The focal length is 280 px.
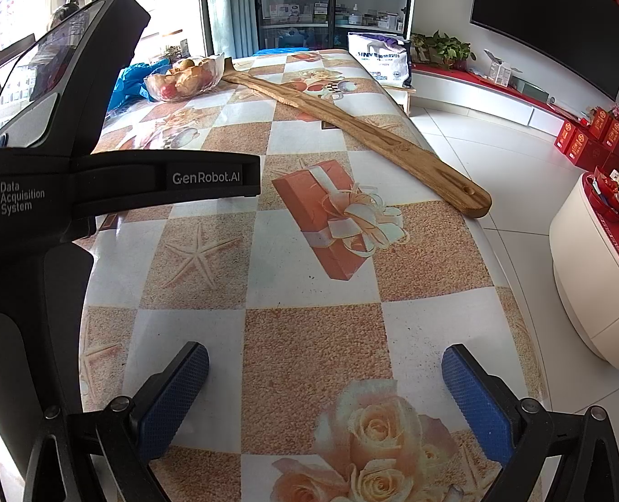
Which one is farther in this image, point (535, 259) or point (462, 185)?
point (535, 259)

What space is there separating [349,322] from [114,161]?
0.113m

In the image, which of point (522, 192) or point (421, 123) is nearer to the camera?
point (522, 192)

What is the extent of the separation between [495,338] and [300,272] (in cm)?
10.3

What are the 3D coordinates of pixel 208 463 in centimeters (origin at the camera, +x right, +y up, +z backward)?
(-4.2, -8.3, -8.2)

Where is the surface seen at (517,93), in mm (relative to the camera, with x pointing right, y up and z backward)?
(1509, 1203, -1395)

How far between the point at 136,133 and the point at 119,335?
0.264 meters

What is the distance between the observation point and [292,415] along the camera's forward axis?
97 millimetres

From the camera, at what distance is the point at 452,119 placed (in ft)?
5.017

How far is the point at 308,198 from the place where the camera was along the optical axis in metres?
0.175

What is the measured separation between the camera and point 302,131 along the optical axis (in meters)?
0.236

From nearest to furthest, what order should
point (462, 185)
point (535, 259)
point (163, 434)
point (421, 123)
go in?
point (163, 434)
point (462, 185)
point (535, 259)
point (421, 123)

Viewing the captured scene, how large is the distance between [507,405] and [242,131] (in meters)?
0.271

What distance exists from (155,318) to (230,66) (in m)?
0.445

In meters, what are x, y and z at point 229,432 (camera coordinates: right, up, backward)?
(-0.033, -0.072, -0.091)

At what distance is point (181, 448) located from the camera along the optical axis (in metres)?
0.085

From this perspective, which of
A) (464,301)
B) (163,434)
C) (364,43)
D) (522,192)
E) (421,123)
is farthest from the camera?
(421,123)

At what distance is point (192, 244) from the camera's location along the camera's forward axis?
154 millimetres

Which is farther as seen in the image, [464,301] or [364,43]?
[364,43]

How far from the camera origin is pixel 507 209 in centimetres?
99.1

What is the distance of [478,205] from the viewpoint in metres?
0.150

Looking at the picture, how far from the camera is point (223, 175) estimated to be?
10.8cm

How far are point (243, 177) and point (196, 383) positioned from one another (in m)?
0.088
